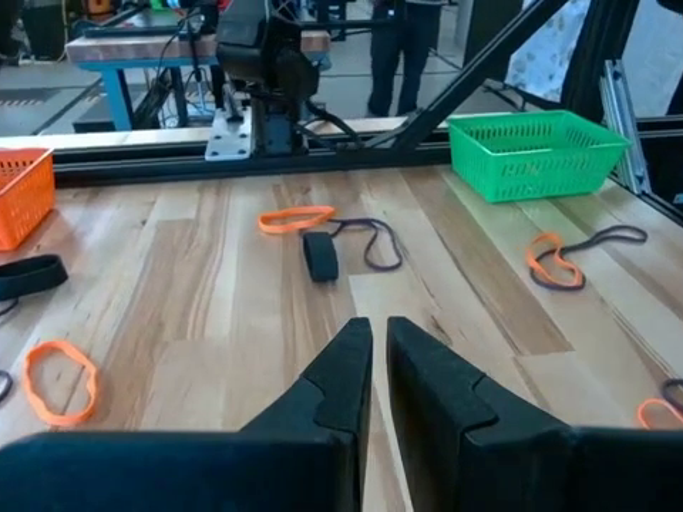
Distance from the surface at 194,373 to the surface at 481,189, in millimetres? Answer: about 329 mm
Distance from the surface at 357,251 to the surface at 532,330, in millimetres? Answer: about 152 mm
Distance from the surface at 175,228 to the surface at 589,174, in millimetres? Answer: about 406 mm
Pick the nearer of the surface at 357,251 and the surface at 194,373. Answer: the surface at 194,373
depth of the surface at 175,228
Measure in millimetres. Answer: about 428 mm
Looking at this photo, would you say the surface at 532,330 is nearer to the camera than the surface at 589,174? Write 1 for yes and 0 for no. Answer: 1
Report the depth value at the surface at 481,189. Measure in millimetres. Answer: about 467 mm
